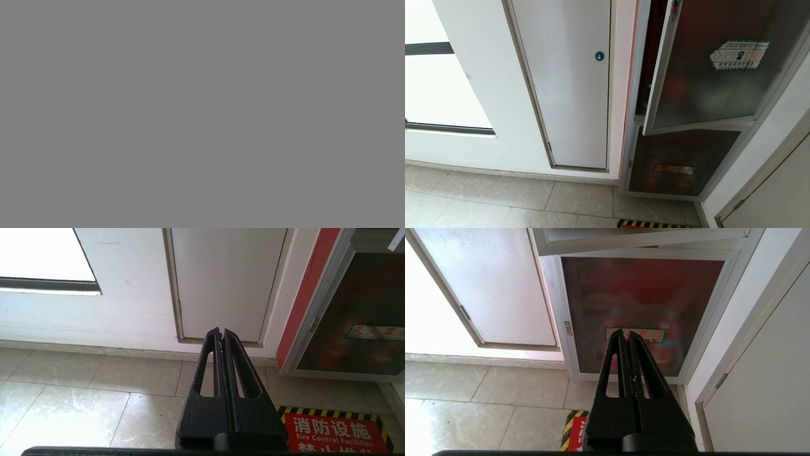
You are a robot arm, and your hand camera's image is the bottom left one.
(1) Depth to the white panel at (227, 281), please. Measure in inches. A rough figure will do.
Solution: 42 inches
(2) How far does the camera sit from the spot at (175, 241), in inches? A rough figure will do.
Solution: 37 inches
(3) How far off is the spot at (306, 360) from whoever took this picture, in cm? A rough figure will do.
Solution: 112 centimeters
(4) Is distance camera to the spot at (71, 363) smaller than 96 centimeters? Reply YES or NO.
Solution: NO
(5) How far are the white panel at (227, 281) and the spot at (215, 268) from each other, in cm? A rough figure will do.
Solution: 9 centimeters
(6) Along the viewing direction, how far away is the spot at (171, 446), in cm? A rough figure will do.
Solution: 113 centimeters
